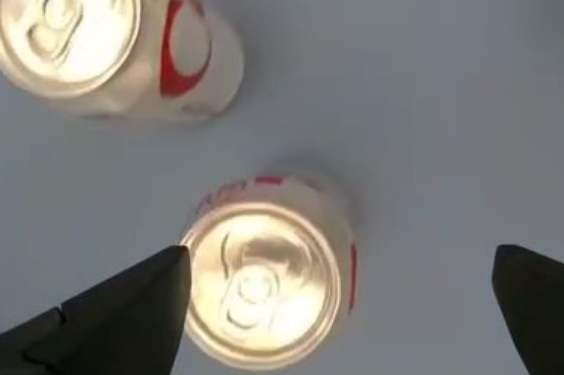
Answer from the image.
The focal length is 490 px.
**Question:** Reading the photo left to right like a line of English text, do you come to the silver-topped can located at (116, 47) after or before the photo's centre?
**Answer:** before

**Question:** From the camera's view, can you rule out the Diet Coke can located at (267, 240) being to the right of the silver-topped can located at (116, 47)?
**Answer:** no

